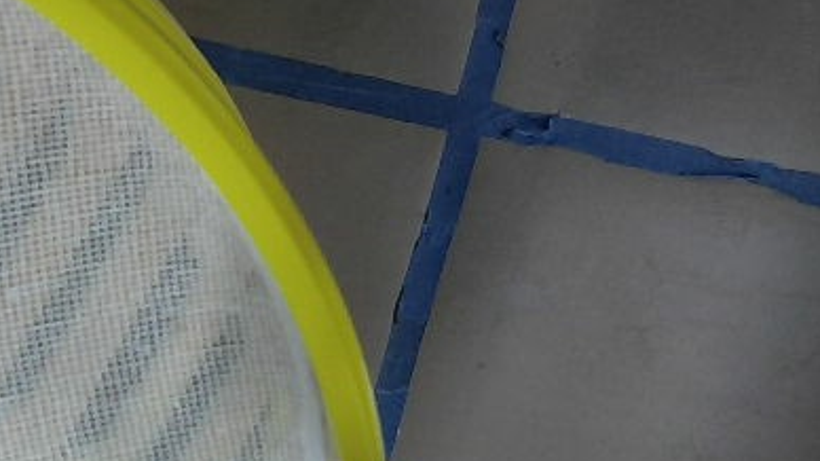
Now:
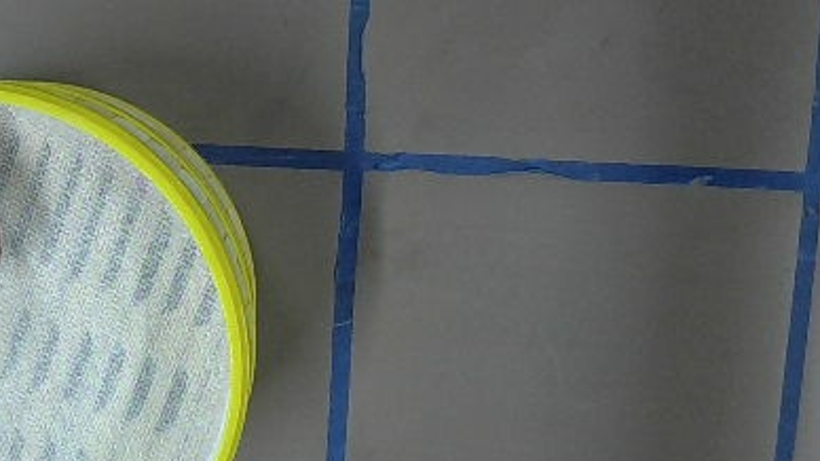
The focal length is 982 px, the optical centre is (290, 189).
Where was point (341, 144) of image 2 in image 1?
[454, 85]
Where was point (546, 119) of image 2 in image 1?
[791, 98]
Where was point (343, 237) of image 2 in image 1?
[423, 248]
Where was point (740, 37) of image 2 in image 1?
out of view
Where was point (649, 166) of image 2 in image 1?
out of view
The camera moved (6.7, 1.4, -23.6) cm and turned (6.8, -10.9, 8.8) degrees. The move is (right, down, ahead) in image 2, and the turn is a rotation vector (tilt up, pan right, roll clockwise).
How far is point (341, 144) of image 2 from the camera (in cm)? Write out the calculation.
Match in image 1: (454, 85)
Lens distortion: small
Without the rotation = (454, 85) rotated by (-6.8, 10.9, -8.8) degrees = (642, 160)
Disparity in x = 642 - 341 = 301 px
Pixels from centre = 642 - 290 = 352 px
Depth = (focal length * move right - pixels from centre * move ahead) / disparity = (982 * 6.7 - 352 * (-23.6)) / 301 = (6579.4 - (-8307.2)) / 301 = 14886.6 / 301 = 49.5 cm
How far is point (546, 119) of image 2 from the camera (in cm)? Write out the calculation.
Match in image 1: (791, 98)
Lens distortion: small
Without the rotation = (791, 98) rotated by (-6.8, 10.9, -8.8) degrees = (1034, 111)
Disparity in x = 1034 - 546 = 488 px
Pixels from centre = 1034 - 290 = 744 px
Depth = (focal length * move right - pixels from centre * move ahead) / disparity = (982 * 6.7 - 744 * (-23.6)) / 488 = (6579.4 - (-17558.4)) / 488 = 24137.8 / 488 = 49.5 cm
